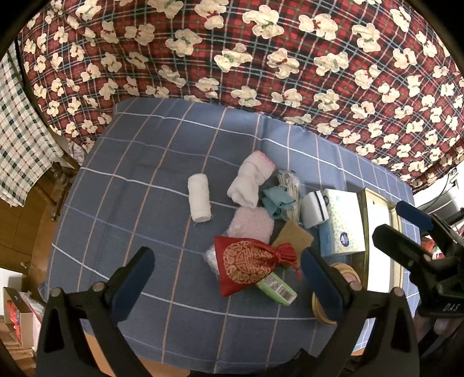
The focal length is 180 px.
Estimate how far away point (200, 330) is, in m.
0.223
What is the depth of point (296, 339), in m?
0.231
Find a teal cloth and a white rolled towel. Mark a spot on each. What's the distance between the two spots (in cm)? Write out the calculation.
Teal cloth: pixel (275, 200), depth ≈ 28.6 cm
White rolled towel: pixel (199, 198), depth ≈ 28.9 cm
Offset in the image plane ≈ 12.7 cm
Depth offset = 28.9 − 28.6 = 0.3 cm
Total distance = √(offset in the image plane² + depth offset²) = √(12.7² + 0.3²) = 12.7 cm
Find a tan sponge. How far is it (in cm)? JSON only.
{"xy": [293, 238], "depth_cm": 27.1}
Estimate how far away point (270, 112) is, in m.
0.419
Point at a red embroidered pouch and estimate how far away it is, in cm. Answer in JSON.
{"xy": [246, 265], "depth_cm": 21.2}
